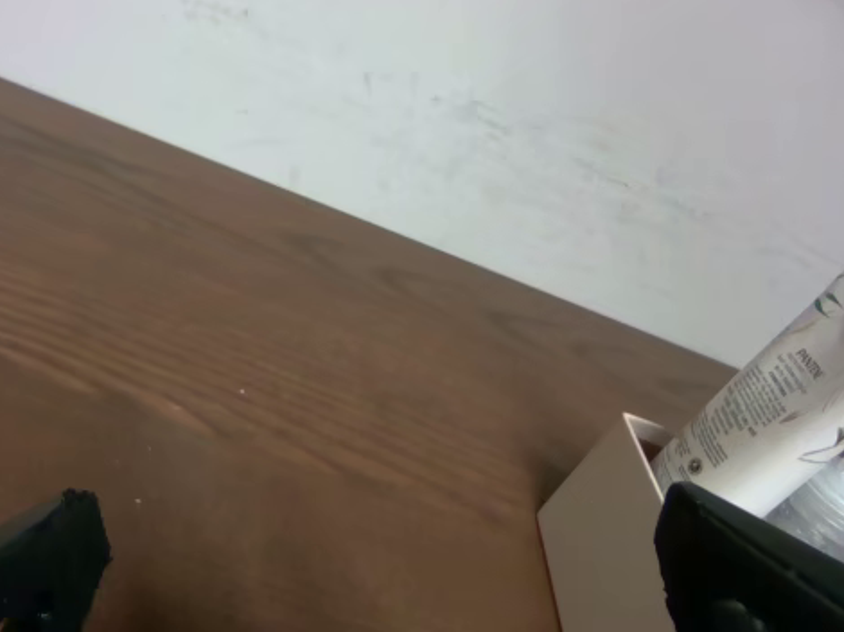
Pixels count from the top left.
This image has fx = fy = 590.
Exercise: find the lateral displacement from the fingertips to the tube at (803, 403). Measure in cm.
Right by 17.5 cm
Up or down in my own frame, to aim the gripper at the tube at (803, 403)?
Down
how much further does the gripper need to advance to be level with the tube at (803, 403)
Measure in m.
0.121 m
